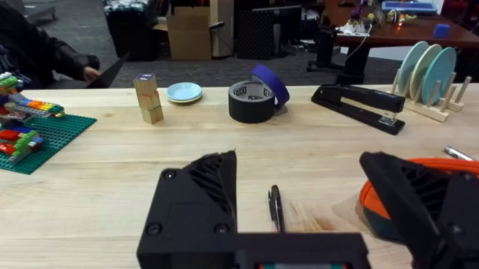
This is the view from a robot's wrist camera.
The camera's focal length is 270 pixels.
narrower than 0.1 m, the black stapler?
Yes
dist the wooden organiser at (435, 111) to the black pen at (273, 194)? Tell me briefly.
About 0.394 m apart.
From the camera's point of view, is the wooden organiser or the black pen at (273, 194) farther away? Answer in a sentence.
The wooden organiser is the more distant one.
